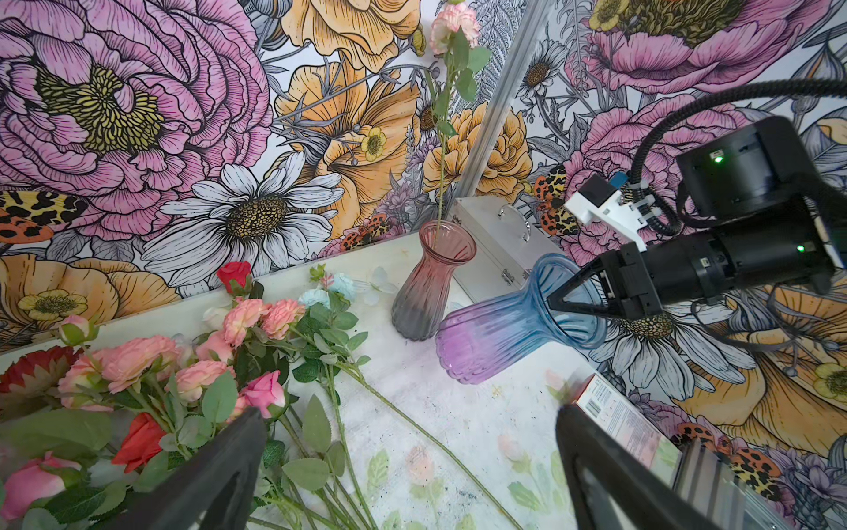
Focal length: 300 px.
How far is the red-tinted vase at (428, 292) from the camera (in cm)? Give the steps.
Actual size ≈ 22.5 cm
Endpoints: (412, 339), (454, 223)
Size in pixels = √((454 - 412)² + (339 - 223)²) = 123 px
Depth = focal length × actual size / size in pixels = 300 × 22.5 / 123 = 54.9 cm
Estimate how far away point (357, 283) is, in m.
0.665
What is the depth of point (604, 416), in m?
0.534
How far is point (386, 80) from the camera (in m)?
0.539
